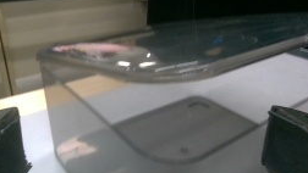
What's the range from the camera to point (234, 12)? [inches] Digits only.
56.1
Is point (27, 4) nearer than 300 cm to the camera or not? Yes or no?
Yes.
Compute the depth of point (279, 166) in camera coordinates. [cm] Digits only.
9.3
